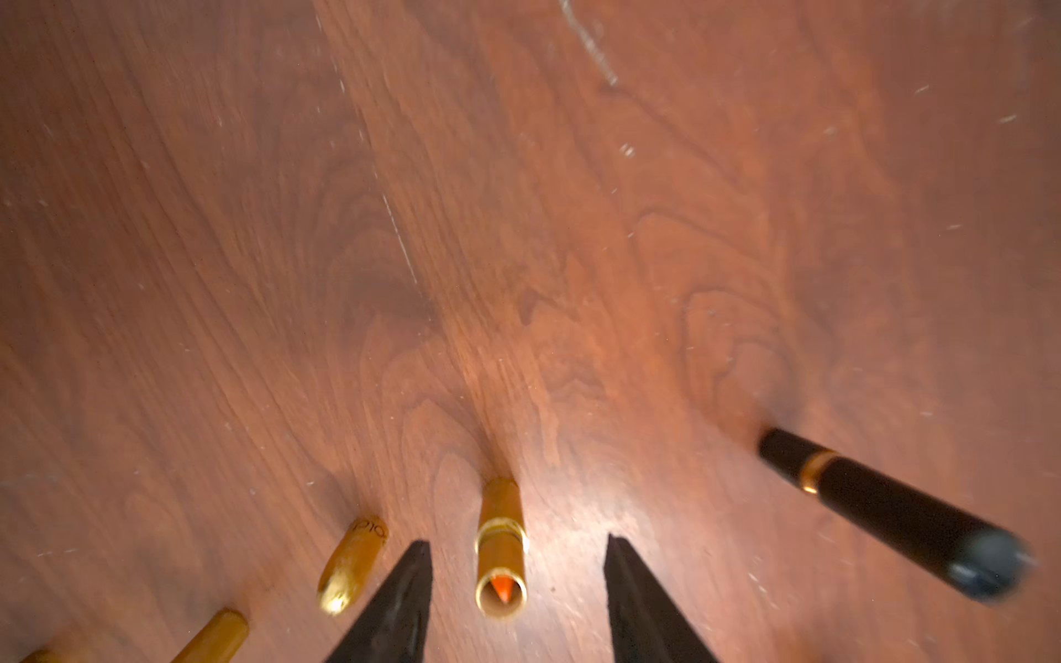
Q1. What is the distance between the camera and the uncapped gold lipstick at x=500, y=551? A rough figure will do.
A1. 129 millimetres from the camera.

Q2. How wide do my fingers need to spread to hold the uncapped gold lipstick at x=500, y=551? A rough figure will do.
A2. About 18 millimetres.

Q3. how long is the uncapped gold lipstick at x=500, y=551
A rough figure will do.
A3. 56 millimetres or so.

